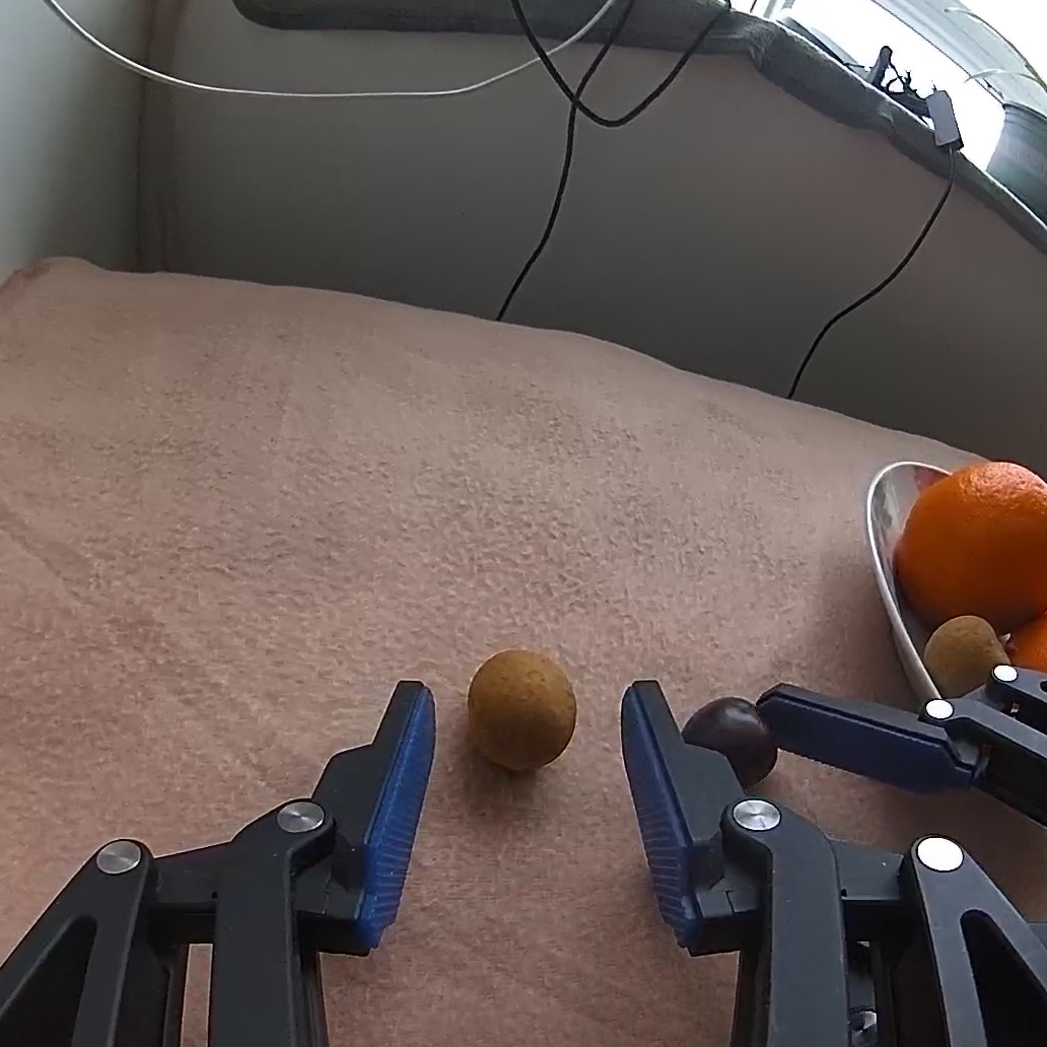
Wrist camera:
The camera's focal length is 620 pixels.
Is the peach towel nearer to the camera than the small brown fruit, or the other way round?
the small brown fruit
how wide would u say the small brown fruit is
2.4 centimeters
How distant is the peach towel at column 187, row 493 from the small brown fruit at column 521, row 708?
11.1 centimeters
